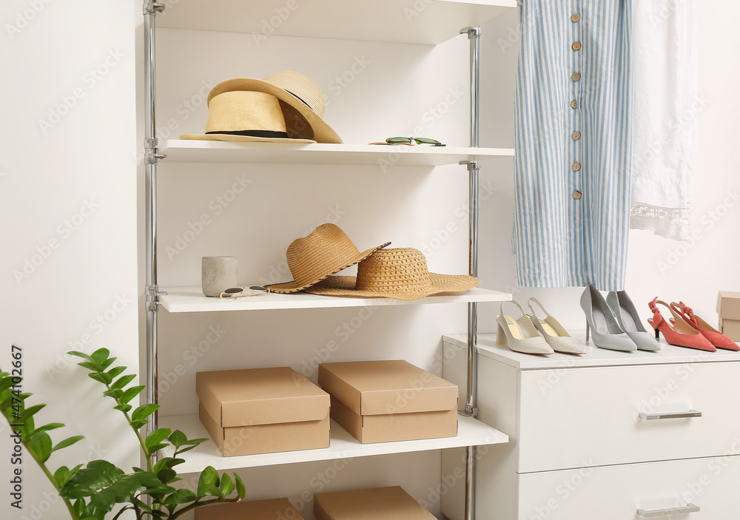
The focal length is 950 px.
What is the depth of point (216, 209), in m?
2.304
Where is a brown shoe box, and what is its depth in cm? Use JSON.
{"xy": [389, 401], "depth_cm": 209.4}
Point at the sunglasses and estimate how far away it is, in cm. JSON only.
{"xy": [413, 140], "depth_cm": 214.9}
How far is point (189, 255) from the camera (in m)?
2.286
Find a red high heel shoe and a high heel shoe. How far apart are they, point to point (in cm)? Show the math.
Red high heel shoe: at (678, 331), depth ≈ 243.7 cm
High heel shoe: at (603, 322), depth ≈ 238.3 cm
Offset across the image ≈ 20.8 cm
Depth offset = 243.7 - 238.3 = 5.4 cm
Total distance = sqrt(offset across the image^2 + depth offset^2) = sqrt(20.8^2 + 5.4^2) = 21.5 cm
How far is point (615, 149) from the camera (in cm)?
227.2
